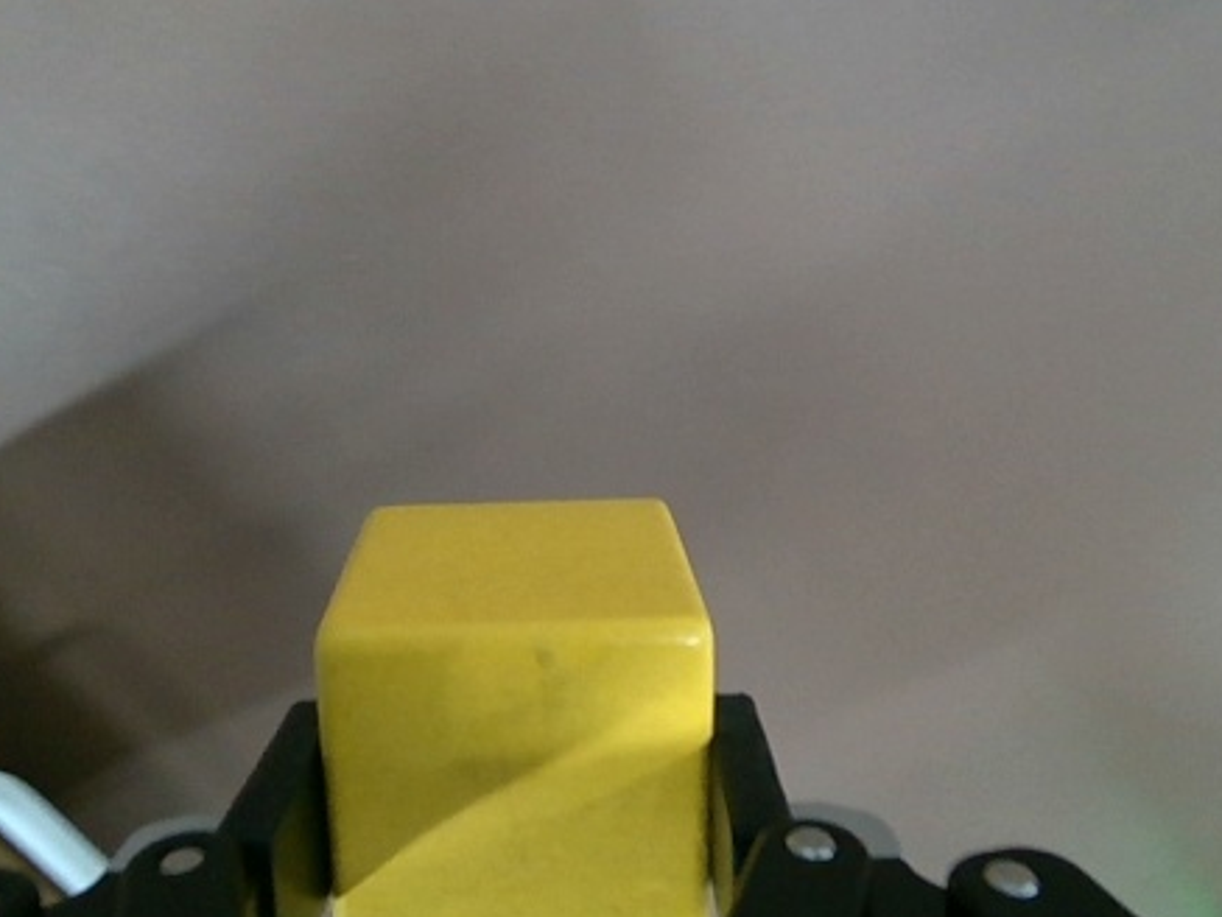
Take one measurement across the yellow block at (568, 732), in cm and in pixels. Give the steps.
Actual size ≈ 4.9 cm
Edges: (322, 741), (708, 727)
Size in the image = √((708 − 322)² + (741 − 727)²) = 386 px
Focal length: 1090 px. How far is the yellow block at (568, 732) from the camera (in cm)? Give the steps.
Distance from the camera = focal length × actual size ÷ size in the image = 1090 × 4.9 ÷ 386 = 13.8 cm
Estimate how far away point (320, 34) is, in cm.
40.8
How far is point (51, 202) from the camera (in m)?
0.431
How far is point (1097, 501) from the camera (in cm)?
50.0
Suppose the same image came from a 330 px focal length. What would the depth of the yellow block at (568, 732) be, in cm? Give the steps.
Distance from the camera = focal length × actual size ÷ size in the image = 330 × 4.9 ÷ 386 = 4.2 cm
